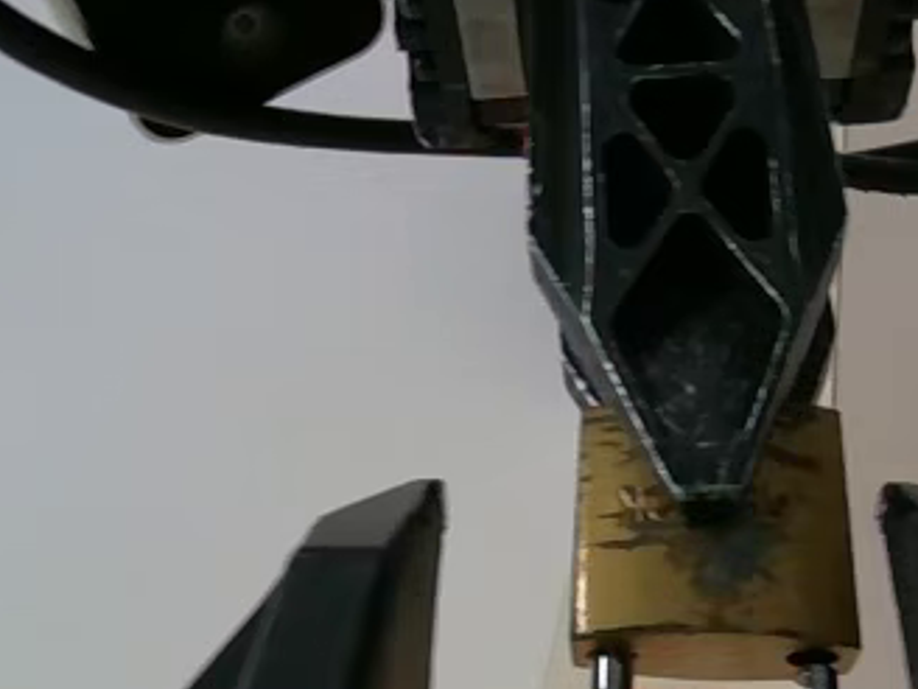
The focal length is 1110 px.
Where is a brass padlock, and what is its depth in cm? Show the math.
Location: (737, 595)
Edges: (576, 546), (848, 542)
Size in the image = √((848 - 576)² + (546 - 542)²) = 272 px
Real size ≈ 2.5 cm
Depth = focal length × real size / size in the image = 1110 × 2.5 / 272 = 10.2 cm
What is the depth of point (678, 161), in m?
0.098
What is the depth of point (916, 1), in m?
0.128
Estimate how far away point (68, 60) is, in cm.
15.1
